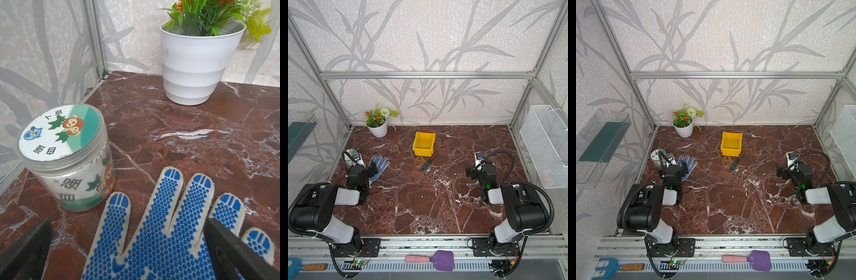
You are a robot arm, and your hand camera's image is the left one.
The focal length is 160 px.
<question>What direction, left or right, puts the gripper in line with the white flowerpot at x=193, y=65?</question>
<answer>right</answer>
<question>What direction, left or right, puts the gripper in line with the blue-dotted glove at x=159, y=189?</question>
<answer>right</answer>
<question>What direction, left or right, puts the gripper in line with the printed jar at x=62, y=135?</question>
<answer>left</answer>
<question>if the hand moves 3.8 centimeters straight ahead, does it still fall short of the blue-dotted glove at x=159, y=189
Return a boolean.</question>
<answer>true</answer>
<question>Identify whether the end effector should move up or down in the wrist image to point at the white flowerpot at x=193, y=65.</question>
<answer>up</answer>
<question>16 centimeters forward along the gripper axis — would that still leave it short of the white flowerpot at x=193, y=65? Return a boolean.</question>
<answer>true</answer>
